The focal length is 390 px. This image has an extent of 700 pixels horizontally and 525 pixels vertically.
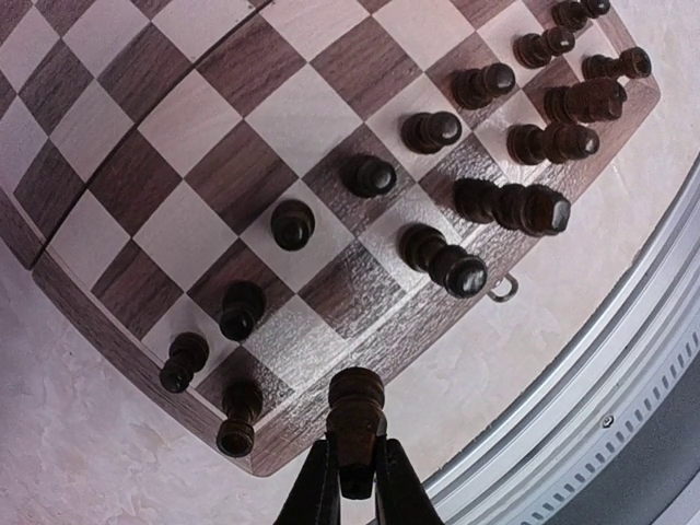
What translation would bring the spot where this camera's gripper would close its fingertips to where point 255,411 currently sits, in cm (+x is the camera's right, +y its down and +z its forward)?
(-3.9, 0.8, 4.8)

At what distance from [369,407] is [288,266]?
63 millimetres

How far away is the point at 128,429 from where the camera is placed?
6.90 inches

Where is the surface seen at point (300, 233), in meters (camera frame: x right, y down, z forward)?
(-0.015, -0.009, 0.113)

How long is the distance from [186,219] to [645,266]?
0.253 m

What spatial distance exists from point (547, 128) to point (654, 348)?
200mm

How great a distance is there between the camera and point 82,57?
111 millimetres

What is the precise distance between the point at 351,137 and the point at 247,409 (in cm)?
10.9

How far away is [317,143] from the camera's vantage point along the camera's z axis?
0.435 ft

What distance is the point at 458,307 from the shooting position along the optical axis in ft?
0.508

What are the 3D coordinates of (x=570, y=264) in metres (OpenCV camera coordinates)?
(0.118, 0.000, 0.185)

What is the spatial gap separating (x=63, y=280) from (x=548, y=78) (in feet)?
0.723

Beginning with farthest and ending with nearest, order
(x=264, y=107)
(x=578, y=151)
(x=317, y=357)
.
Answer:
(x=317, y=357)
(x=264, y=107)
(x=578, y=151)

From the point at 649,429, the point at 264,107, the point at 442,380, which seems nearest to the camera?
the point at 264,107

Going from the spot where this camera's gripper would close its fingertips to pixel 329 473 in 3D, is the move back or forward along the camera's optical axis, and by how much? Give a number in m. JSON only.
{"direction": "back", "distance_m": 0.017}

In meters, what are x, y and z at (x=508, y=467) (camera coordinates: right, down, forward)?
(0.101, 0.132, 0.212)

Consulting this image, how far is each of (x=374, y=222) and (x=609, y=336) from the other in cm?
17.4

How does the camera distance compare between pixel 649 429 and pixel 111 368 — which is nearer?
pixel 111 368

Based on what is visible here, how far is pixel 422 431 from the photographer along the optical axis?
0.196 metres

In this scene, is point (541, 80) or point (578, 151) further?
point (541, 80)

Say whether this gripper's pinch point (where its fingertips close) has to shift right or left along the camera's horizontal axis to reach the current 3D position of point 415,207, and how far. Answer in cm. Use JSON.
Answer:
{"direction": "right", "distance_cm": 2.3}

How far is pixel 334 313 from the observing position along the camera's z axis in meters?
0.148

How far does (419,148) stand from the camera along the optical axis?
0.131 metres

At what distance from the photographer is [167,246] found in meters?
0.133

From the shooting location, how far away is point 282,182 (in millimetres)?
134

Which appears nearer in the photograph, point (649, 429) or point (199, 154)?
point (199, 154)

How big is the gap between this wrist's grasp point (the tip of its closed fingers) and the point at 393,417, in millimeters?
104
